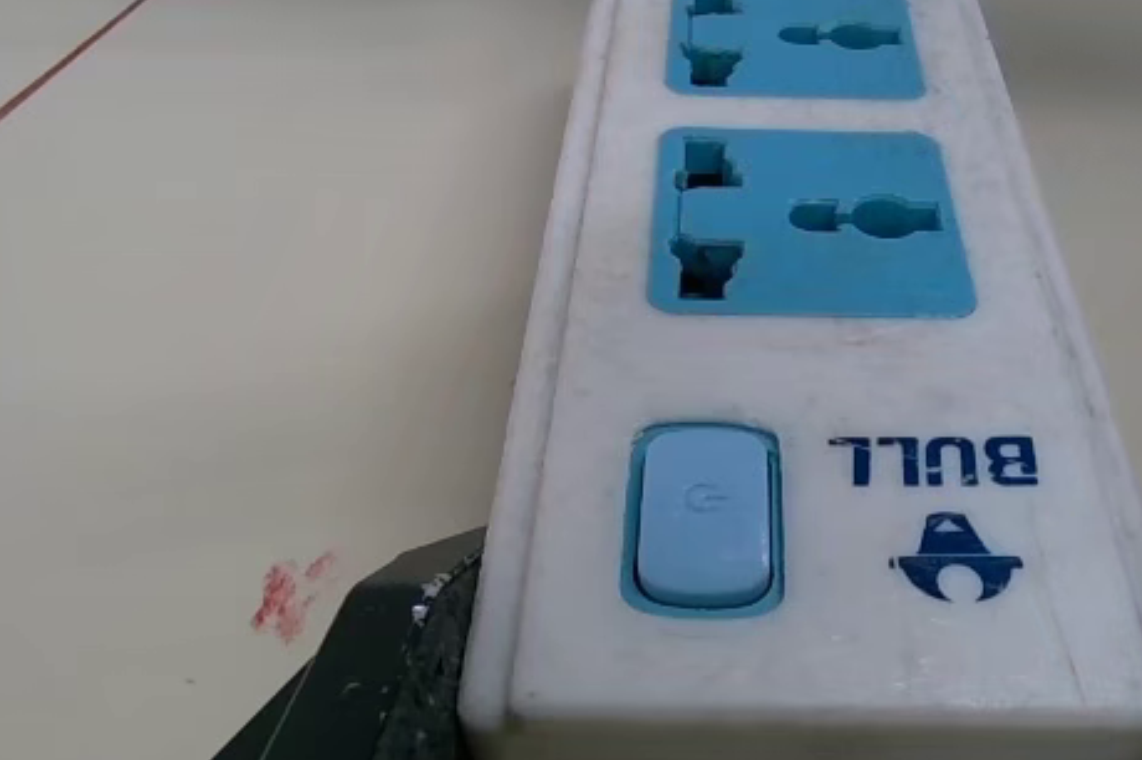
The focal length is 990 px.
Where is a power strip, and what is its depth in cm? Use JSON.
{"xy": [825, 602], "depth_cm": 7.6}
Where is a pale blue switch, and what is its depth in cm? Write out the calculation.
Location: (703, 545)
Edges: (639, 517), (773, 517)
Size in pixels = 773 - 639 = 134 px
Real size: about 1.1 cm
Distance from the camera = focal length * real size / size in pixels = 990 * 1.1 / 134 = 8.1 cm
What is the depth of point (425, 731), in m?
0.068
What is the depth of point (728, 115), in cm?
11.8
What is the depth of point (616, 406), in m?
0.088
